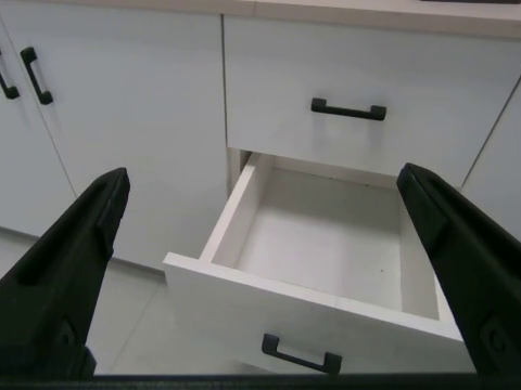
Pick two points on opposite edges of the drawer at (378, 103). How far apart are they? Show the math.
True span ≈ 37.0 cm
Edges: (226, 91), (498, 113)
Span in the image = sqrt((498 - 226)^2 + (113 - 91)^2) = 273 px
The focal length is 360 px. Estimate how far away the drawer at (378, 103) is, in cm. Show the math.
Depth = focal length * true span / span in the image = 360 * 37.0 / 273 = 48.8 cm
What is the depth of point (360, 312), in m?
0.387
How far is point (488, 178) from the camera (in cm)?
51.8
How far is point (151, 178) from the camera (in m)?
0.711
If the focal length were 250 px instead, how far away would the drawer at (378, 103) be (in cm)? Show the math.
Depth = focal length * true span / span in the image = 250 * 37.0 / 273 = 33.9 cm
